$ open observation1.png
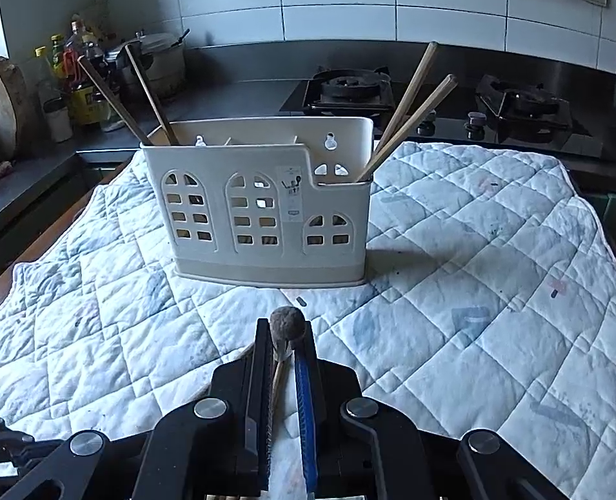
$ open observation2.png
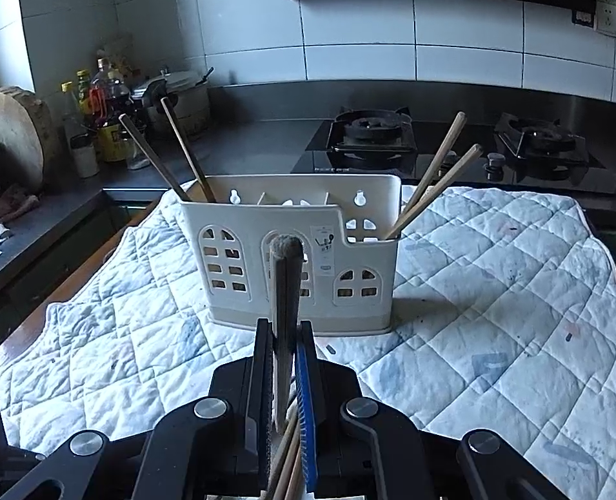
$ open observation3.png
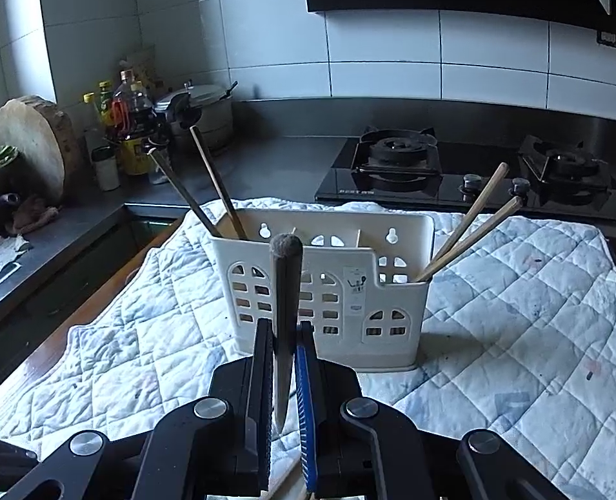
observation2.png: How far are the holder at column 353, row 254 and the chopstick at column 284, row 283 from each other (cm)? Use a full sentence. The holder at column 353, row 254 and the chopstick at column 284, row 283 sit about 24.0 cm from each other.
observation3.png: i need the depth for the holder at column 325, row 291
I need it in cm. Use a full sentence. Measured from the camera, the holder at column 325, row 291 is 33.5 cm away.
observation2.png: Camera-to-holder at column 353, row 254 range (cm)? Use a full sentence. Measured from the camera, the holder at column 353, row 254 is 33.6 cm away.
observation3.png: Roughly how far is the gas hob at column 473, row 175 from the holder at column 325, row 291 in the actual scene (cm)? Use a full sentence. Measured in 3D, the distance from the gas hob at column 473, row 175 to the holder at column 325, row 291 is 56.7 cm.
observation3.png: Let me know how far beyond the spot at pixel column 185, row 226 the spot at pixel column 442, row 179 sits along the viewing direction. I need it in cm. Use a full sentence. The front-to-back separation from the spot at pixel column 185, row 226 back to the spot at pixel column 442, row 179 is 15.4 cm.
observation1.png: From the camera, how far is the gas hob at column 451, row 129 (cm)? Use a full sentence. The gas hob at column 451, row 129 lies at roughly 74.6 cm from the camera.
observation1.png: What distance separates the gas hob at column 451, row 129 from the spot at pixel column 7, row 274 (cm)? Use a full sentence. The gas hob at column 451, row 129 and the spot at pixel column 7, row 274 are 81.3 cm apart.
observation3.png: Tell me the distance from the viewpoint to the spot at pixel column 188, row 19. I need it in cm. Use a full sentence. The camera is separated from the spot at pixel column 188, row 19 by 108.4 cm.
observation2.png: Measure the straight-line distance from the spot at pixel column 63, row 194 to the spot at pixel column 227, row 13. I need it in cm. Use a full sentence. The spot at pixel column 63, row 194 and the spot at pixel column 227, row 13 are 72.2 cm apart.
